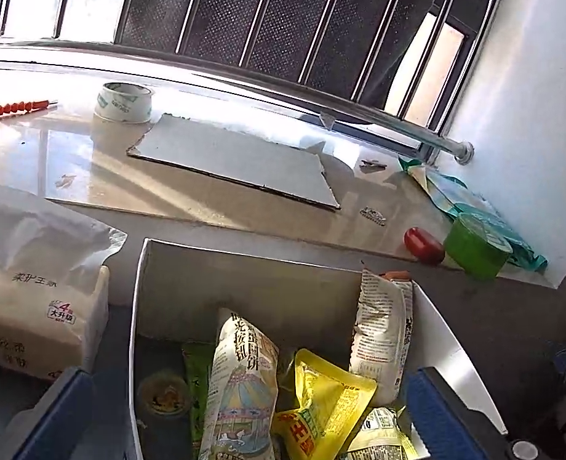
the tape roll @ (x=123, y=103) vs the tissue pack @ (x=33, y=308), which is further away The tape roll
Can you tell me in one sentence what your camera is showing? An open box holding several packaged items sits below a sunlit window ledge, on which there are a roll of tape, a flat sheet, a red object and some green packaging.
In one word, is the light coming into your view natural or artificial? Natural
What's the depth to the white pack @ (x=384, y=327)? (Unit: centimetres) Approx. 34.6 centimeters
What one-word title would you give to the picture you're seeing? Windowsill
